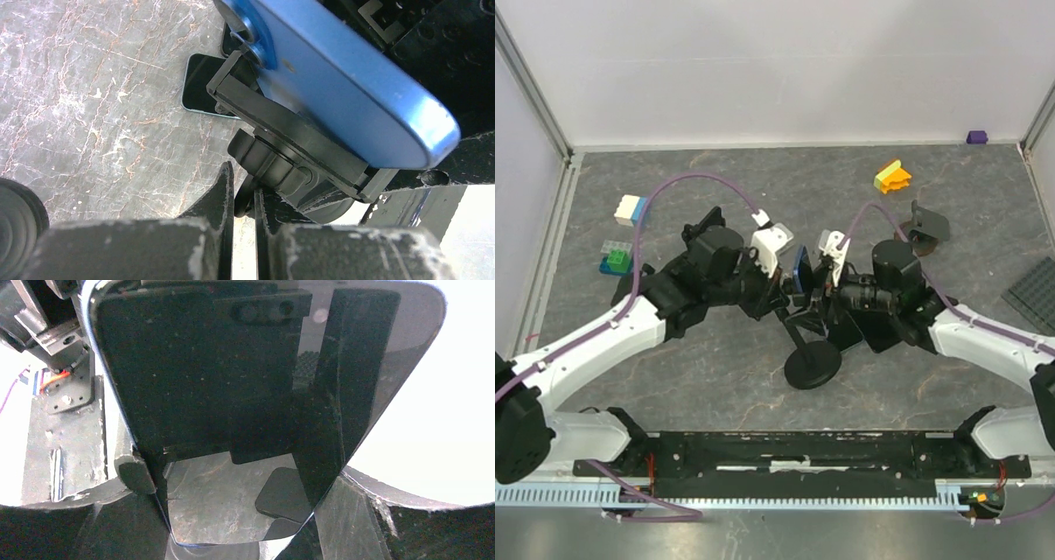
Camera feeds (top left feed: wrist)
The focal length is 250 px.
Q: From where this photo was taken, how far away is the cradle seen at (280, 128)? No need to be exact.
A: 10 centimeters.
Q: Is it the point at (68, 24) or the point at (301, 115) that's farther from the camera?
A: The point at (68, 24).
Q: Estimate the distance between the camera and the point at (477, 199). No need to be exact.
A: 37 centimeters.
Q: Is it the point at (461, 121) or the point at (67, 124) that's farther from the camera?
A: The point at (67, 124).
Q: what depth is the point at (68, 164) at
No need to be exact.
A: 27 centimeters.
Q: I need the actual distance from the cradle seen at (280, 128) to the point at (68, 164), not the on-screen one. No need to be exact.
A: 27 centimeters.
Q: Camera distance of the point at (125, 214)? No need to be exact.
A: 27 centimeters.
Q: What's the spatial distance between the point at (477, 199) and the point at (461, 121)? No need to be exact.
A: 40 centimeters.
